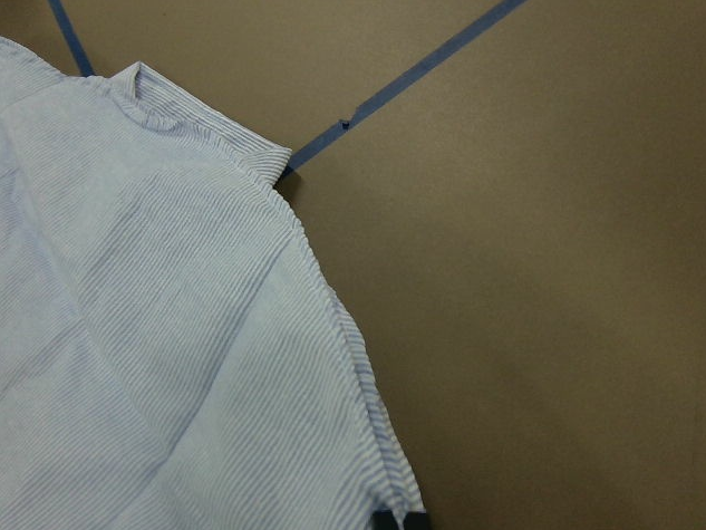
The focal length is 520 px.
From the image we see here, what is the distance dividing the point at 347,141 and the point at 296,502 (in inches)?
7.81

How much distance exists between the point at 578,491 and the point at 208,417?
16.8 cm

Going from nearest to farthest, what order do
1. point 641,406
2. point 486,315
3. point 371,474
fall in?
point 371,474
point 641,406
point 486,315

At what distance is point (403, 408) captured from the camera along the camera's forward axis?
0.25 metres

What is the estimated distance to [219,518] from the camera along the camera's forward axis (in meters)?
0.22

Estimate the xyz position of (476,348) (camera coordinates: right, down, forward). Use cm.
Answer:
(5.9, 4.0, 24.6)

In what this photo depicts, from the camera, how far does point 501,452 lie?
0.23 meters

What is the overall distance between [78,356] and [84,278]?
44 millimetres

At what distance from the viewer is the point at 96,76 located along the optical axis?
0.39 metres

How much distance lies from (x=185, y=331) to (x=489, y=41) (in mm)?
235

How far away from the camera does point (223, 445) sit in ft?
0.77

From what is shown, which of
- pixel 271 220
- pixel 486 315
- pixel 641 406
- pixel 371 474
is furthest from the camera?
pixel 271 220

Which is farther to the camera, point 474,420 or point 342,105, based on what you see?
point 342,105

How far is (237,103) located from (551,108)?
196 millimetres

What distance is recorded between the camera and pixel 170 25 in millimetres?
388

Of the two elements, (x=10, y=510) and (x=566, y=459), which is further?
(x=10, y=510)

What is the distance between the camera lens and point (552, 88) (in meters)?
0.28

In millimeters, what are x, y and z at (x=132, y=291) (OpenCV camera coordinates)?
(-121, 15, 284)

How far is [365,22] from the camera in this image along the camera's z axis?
33.2 centimetres

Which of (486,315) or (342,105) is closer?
(486,315)

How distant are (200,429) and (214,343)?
41mm

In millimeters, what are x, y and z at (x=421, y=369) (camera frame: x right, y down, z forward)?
(33, 51, 251)

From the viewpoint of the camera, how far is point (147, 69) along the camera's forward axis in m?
0.37
